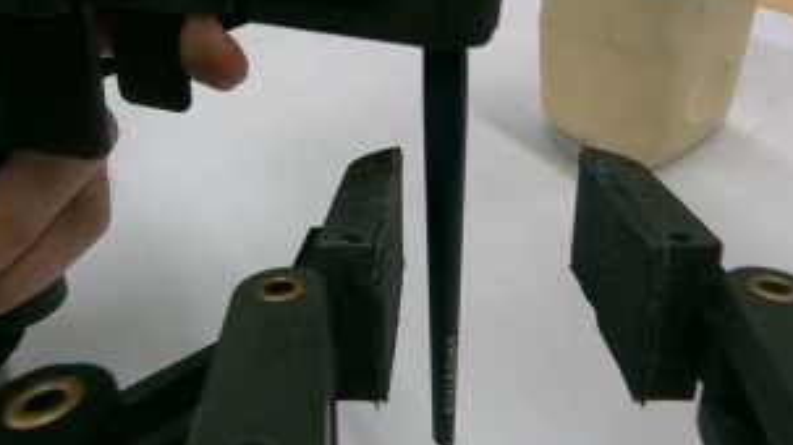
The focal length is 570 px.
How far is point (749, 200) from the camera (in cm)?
27.1
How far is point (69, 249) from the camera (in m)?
0.138
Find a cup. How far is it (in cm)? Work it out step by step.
Pixel: (624, 82)
Endpoints: (544, 7), (744, 47)
Size in pixels = sqrt((744 - 544)**2 + (47 - 7)**2) = 204 px
Physical size ~ 9.6 cm
Distance = focal length * physical size / size in pixels = 570 * 9.6 / 204 = 26.8 cm
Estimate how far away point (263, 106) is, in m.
0.391
